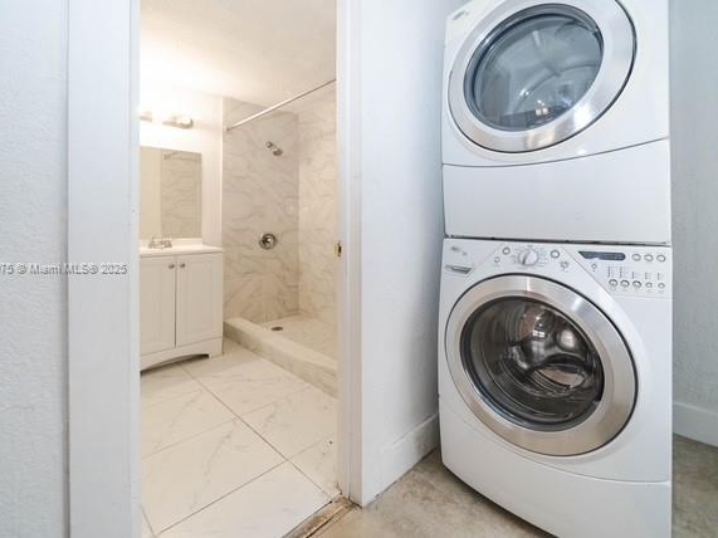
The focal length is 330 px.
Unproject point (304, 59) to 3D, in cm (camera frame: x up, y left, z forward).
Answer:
(134, 35, 209)

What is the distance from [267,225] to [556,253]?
2.59m

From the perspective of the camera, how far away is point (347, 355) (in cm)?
107

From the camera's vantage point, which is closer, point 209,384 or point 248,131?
point 209,384

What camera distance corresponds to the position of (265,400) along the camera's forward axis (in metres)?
1.74

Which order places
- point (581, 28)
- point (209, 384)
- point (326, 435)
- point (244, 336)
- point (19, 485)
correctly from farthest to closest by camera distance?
point (244, 336), point (209, 384), point (326, 435), point (581, 28), point (19, 485)

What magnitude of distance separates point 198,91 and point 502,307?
275 centimetres

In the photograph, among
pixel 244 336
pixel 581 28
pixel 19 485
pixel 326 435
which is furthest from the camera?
pixel 244 336

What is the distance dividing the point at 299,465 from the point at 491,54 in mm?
1612

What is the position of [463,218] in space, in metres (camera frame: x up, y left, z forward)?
(0.17, -0.35, 1.10)

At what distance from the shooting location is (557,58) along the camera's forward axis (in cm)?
100

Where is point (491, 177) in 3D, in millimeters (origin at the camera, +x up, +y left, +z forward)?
(282, -408, 1020)

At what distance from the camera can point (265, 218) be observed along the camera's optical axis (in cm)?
303

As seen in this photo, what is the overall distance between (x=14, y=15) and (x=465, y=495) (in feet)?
5.18

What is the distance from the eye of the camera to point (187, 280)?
2180mm

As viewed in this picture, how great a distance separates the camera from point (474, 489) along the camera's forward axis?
111 centimetres

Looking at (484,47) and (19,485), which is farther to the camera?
(484,47)

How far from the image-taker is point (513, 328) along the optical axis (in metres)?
1.05

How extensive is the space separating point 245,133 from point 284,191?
60 cm

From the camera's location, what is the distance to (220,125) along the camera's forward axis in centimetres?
268

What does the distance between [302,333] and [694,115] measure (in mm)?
2579

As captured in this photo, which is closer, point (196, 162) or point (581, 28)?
point (581, 28)

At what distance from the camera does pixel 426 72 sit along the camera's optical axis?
126cm
